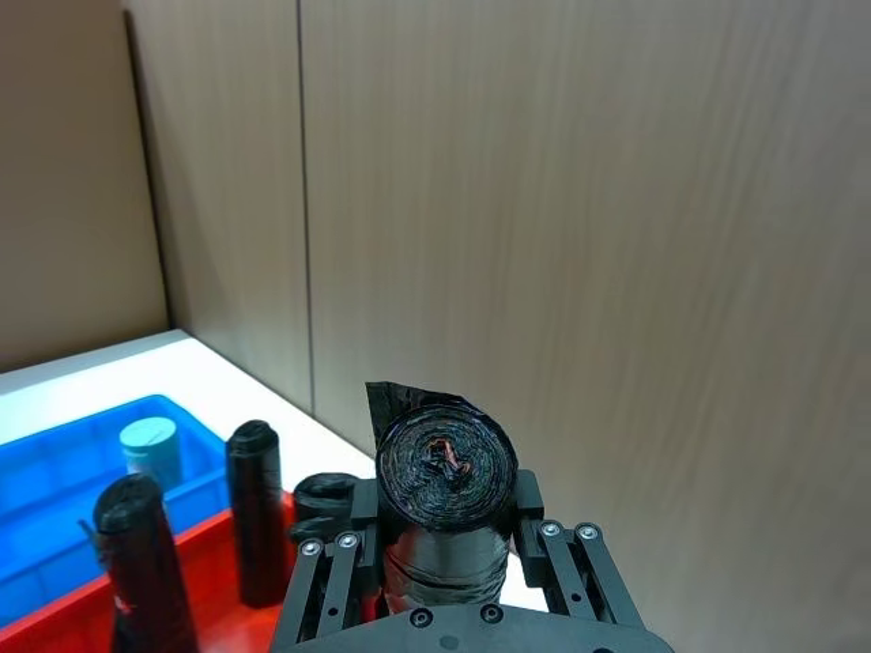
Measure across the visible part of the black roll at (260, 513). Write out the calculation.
Real span ~ 3.6 cm
Edges: (232, 515), (281, 512)
Span in pixels = sqrt((281 - 232)**2 + (515 - 512)**2) = 49 px
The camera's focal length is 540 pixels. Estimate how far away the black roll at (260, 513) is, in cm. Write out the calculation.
Depth = focal length * real span / span in pixels = 540 * 3.6 / 49 = 39.7 cm
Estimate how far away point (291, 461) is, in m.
0.620
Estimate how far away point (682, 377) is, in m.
0.356
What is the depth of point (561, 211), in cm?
38.7
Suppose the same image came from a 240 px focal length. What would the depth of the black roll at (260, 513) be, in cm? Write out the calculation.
Depth = focal length * real span / span in pixels = 240 * 3.6 / 49 = 17.6 cm
